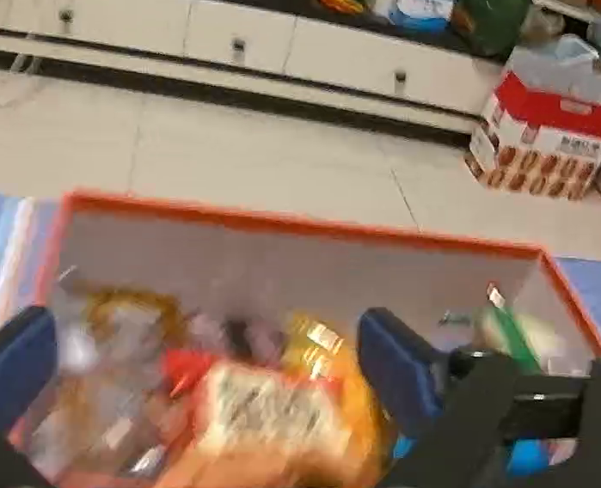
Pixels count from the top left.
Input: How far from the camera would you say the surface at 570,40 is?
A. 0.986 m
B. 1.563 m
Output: B. 1.563 m
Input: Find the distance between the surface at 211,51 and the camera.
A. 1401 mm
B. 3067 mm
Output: A. 1401 mm
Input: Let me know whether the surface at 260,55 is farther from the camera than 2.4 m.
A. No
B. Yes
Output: A. No
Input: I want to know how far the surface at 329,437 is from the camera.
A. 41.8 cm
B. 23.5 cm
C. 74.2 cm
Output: B. 23.5 cm
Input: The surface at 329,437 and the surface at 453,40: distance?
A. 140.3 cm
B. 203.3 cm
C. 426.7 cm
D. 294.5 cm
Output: A. 140.3 cm
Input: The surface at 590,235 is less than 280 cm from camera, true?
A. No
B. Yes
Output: B. Yes
